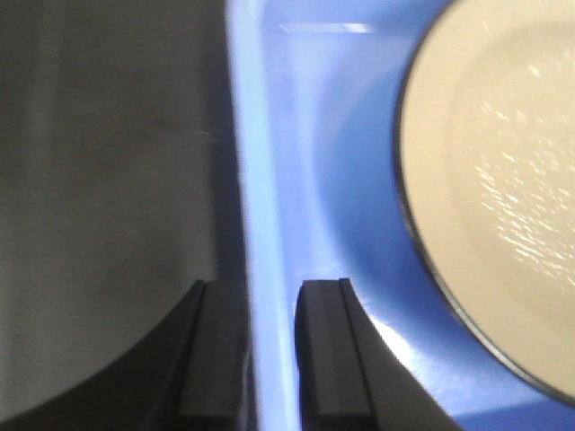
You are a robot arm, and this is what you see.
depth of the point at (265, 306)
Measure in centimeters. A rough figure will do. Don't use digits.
Nineteen centimetres
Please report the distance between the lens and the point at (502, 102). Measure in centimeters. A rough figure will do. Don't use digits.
Twenty-four centimetres
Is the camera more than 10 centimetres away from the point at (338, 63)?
Yes
